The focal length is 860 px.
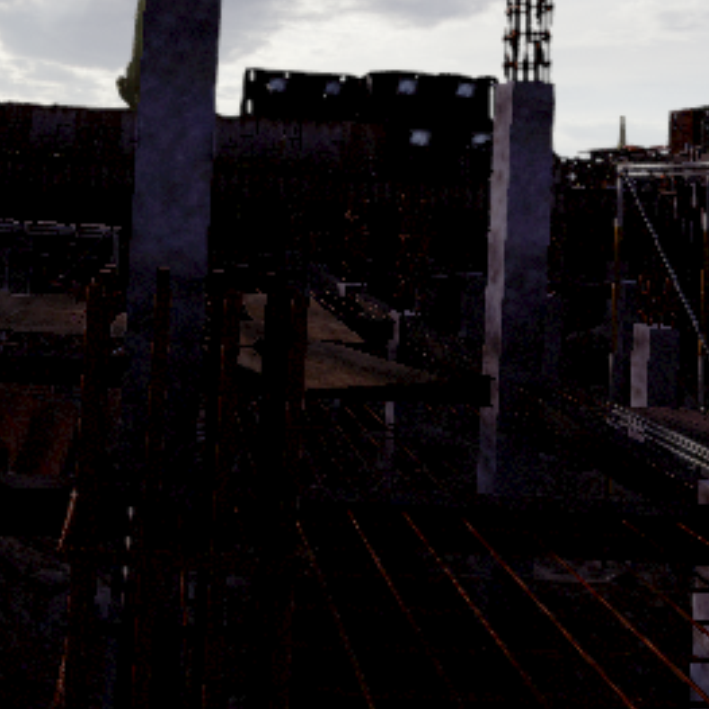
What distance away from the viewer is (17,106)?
35.1m

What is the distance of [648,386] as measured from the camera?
62.0 ft

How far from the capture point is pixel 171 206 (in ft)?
21.4

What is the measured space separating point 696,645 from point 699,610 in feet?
1.00

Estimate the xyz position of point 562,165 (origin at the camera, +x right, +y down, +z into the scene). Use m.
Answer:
(14.90, -14.07, 65.00)

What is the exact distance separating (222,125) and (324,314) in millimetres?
22467

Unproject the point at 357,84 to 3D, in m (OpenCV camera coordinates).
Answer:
(0.27, -13.78, 43.11)

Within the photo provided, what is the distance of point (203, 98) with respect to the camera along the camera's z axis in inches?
252

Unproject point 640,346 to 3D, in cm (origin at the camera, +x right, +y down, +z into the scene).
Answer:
(559, -39, 1906)

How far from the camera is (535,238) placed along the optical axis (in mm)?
12527

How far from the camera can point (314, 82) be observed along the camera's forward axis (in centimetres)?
4262

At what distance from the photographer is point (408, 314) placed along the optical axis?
17.7m

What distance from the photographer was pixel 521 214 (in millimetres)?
12426

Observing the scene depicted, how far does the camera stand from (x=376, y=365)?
12.9 m
